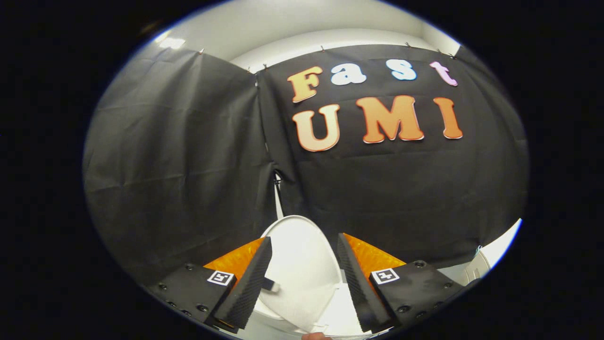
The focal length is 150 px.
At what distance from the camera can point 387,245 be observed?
0.901 metres

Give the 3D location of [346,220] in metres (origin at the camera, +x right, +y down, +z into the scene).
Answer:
(0.280, 0.359, 1.029)

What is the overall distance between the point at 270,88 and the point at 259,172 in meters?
0.839

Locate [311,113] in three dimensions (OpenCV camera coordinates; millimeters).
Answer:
(30, -516, 1015)

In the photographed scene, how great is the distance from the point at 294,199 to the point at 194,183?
2.502ft

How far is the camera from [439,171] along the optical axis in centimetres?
68.9

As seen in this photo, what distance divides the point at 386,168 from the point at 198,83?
1306 mm

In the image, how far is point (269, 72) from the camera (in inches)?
43.97

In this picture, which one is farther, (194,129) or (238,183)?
(238,183)

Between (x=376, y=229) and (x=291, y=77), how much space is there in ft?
4.877

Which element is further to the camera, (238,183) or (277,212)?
(277,212)

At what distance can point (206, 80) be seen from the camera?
632 millimetres

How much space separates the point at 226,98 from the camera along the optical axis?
0.809 meters

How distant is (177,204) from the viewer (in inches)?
20.39

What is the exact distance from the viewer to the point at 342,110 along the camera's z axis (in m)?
0.910

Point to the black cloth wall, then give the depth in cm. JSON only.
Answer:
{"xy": [179, 156], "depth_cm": 54.9}

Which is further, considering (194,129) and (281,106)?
(281,106)

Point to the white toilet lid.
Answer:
(302, 255)

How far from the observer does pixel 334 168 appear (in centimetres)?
100.9
